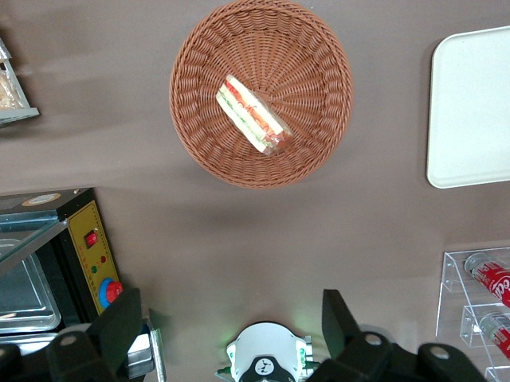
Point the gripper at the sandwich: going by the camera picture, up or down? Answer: up
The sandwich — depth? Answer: about 45.8 centimetres
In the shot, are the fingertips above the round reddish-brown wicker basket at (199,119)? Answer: no
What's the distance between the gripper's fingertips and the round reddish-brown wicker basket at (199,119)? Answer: about 43.1 centimetres
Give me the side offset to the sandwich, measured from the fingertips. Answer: 0.9 centimetres right
